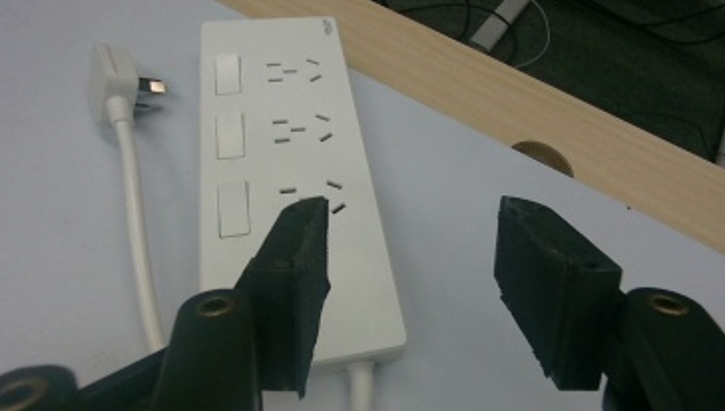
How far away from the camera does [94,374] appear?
0.620 feet

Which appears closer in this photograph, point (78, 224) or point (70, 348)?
point (70, 348)

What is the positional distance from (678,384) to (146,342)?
0.203m

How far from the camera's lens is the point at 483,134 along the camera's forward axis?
273 mm

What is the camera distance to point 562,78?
1.241 m

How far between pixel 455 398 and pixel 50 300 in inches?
7.55

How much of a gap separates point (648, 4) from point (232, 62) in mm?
1728

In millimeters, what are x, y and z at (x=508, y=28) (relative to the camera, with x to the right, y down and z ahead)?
(456, -549, 1329)

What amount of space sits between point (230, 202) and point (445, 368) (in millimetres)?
128

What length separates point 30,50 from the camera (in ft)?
0.909

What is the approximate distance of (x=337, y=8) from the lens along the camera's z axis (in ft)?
1.159

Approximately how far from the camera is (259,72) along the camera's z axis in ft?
0.821

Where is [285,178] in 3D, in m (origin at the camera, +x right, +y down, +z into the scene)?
(-0.038, -0.013, 0.216)

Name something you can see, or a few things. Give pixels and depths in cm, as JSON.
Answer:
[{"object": "plug", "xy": [122, 78], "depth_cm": 23.0}, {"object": "strip", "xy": [295, 176], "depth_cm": 21.7}]

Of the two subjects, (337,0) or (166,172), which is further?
(337,0)

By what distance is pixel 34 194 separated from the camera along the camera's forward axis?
228 millimetres

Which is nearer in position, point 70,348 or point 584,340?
point 584,340

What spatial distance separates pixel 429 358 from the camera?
203 millimetres
